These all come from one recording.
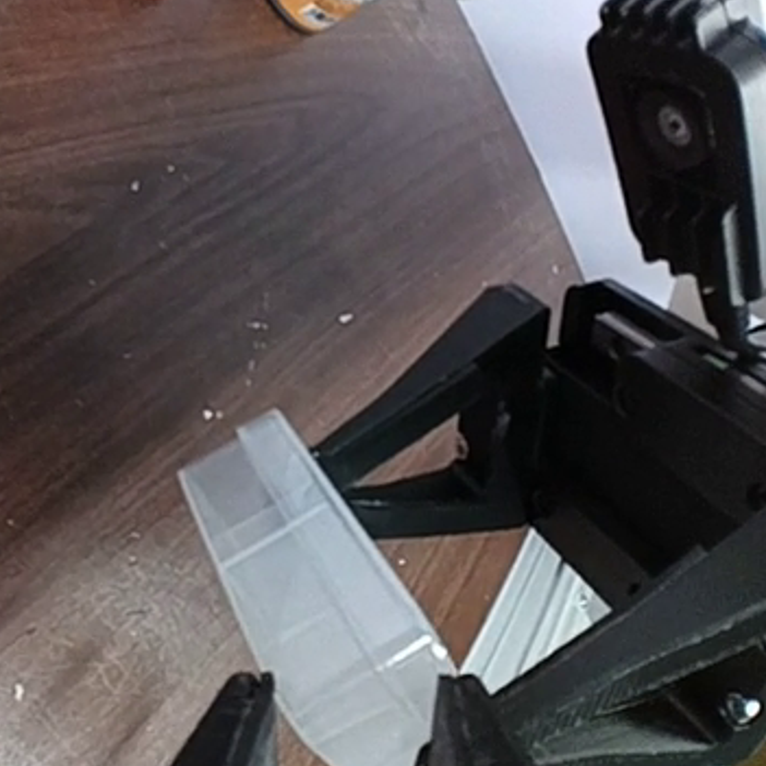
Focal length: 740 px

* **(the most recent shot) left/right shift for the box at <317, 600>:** Left by 0.6 cm.
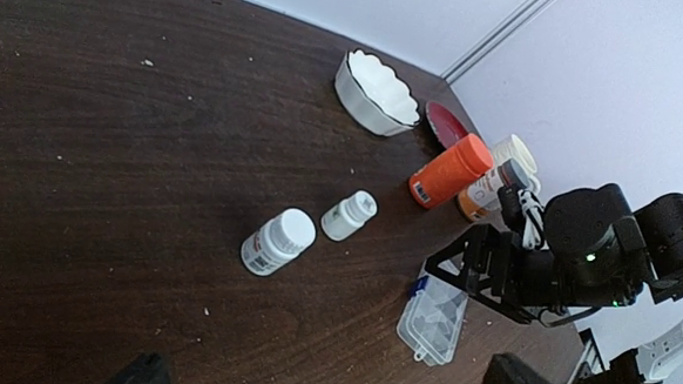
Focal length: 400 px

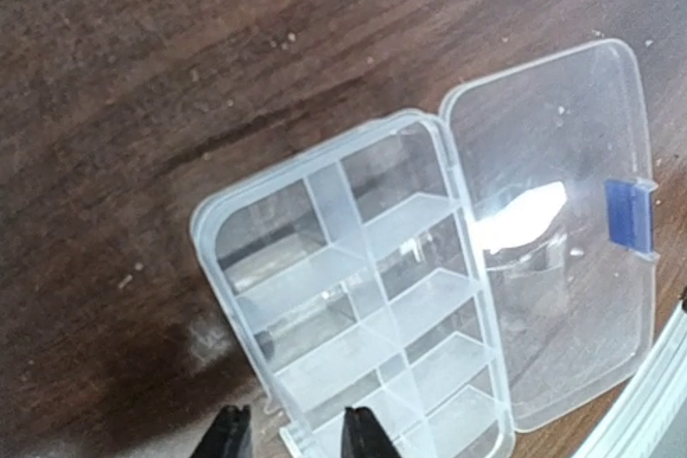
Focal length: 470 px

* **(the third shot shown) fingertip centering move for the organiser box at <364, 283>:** Right by 1.7 cm and up by 1.5 cm.
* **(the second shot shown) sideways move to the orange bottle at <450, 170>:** Right by 15.0 cm.
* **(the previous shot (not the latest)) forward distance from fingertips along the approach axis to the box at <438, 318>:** 22.2 cm.
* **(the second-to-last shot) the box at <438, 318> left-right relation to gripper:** Right.
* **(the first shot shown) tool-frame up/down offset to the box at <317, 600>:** Up by 0.3 cm.
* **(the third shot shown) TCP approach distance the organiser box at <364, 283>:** 3.4 cm.
